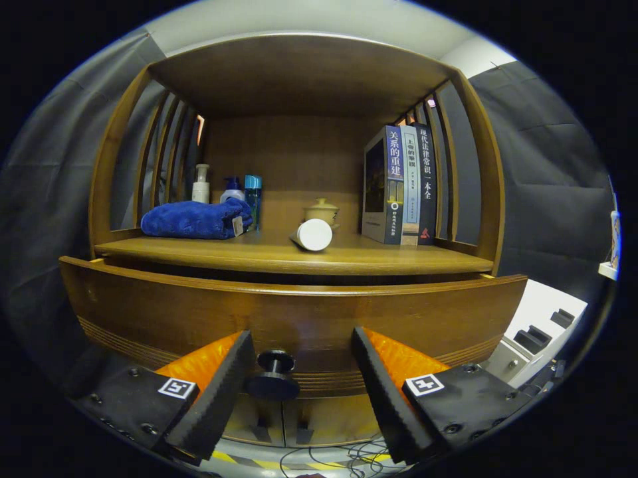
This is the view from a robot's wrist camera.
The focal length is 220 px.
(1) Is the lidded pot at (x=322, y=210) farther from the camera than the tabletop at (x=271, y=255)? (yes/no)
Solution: yes
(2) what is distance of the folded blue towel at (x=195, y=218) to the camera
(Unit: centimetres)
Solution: roughly 29.1 cm
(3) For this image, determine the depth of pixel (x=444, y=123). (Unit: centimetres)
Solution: roughly 30.4 cm
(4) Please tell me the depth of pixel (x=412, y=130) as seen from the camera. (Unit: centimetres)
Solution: roughly 33.4 cm
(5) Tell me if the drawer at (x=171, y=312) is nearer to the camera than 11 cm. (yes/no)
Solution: no
